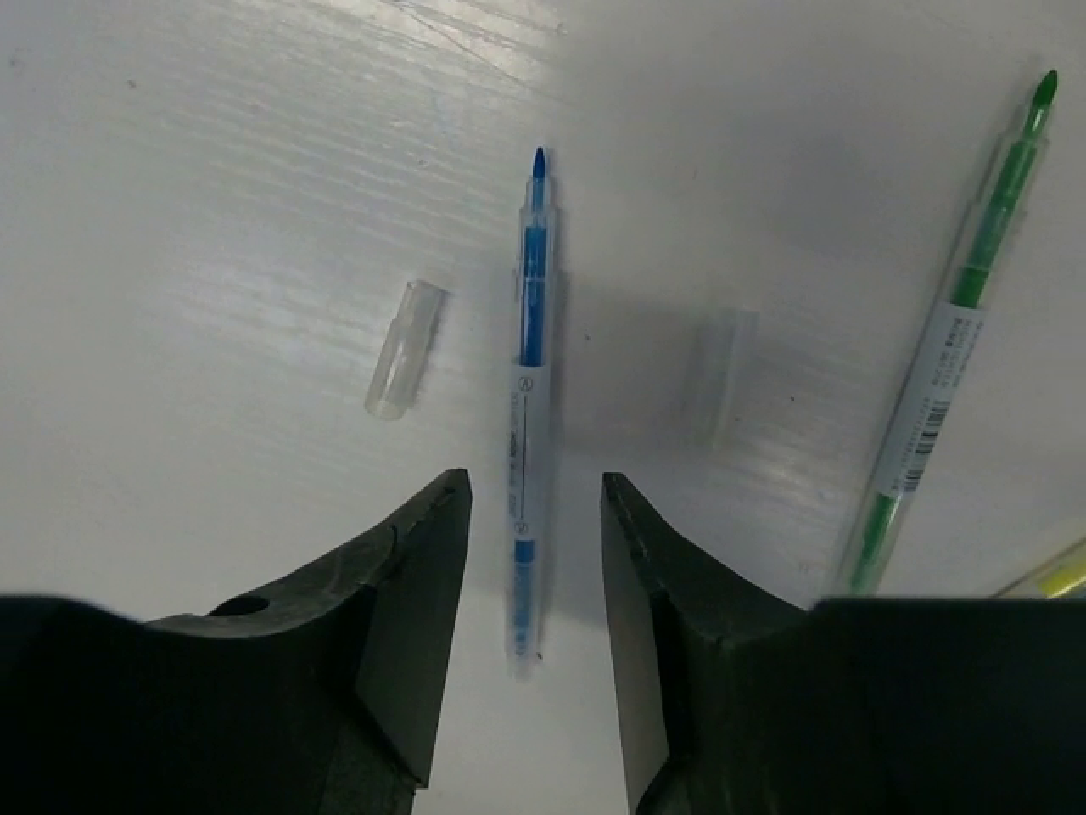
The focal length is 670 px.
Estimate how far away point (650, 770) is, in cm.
7.2
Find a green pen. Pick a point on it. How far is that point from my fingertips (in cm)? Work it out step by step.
Where the fingertips would meet: pixel (531, 488), depth: about 14.9 cm
Green pen: pixel (956, 321), depth: about 14.3 cm
Ahead = object depth - fingertip depth = 14.3 - 14.9 = -0.6 cm
Right of the fingertips: about 9.2 cm
Down from the fingertips: about -3.7 cm
Distance = sqrt(ahead^2 + right^2 + down^2) = sqrt((-0.6)^2 + 9.2^2 + (-3.7)^2) = 9.9 cm
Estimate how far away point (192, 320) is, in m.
0.16
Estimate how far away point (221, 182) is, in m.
0.15
